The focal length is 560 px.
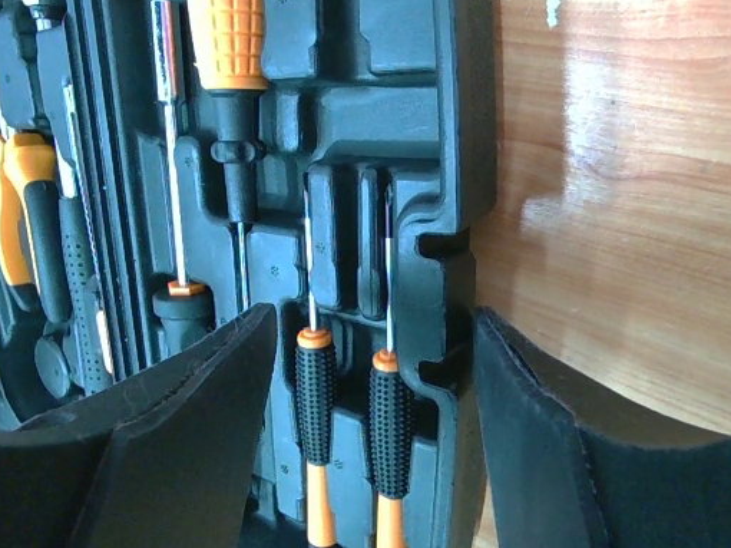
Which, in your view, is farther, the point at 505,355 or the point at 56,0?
the point at 56,0

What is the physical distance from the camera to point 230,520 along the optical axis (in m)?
0.113

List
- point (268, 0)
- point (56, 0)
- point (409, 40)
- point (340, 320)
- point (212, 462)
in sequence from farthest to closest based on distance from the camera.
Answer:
point (56, 0) → point (340, 320) → point (268, 0) → point (409, 40) → point (212, 462)

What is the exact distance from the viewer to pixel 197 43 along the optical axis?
0.168 m

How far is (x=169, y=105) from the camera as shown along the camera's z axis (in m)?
0.197

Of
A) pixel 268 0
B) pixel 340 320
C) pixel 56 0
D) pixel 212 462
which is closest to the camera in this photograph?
pixel 212 462

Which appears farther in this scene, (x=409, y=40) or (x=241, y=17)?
(x=241, y=17)

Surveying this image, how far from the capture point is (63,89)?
23.0 cm

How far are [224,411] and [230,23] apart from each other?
113mm

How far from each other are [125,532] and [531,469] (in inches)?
2.24

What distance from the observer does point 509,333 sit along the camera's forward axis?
121 millimetres

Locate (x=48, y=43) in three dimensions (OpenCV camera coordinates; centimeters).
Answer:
(-13.0, -9.5, 22.9)

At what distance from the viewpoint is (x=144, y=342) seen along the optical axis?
9.16 inches

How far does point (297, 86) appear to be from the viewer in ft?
0.542

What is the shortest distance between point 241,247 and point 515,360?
0.374 ft

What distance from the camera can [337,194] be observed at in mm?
160

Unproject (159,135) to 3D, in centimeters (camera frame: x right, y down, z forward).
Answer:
(-7.7, -5.2, 21.0)

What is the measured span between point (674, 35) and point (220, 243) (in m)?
0.149

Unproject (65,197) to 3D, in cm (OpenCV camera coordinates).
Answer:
(-13.9, -3.6, 26.4)

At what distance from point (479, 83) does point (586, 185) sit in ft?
0.126

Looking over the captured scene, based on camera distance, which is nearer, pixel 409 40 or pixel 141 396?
pixel 141 396

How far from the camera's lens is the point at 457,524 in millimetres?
165

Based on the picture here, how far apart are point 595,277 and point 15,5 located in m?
0.268
